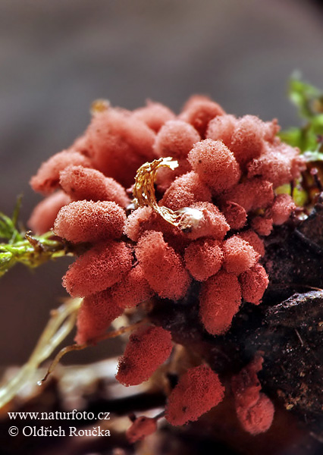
**Let's figure out how wide the clump of tiny sporangia is.**
8 mm

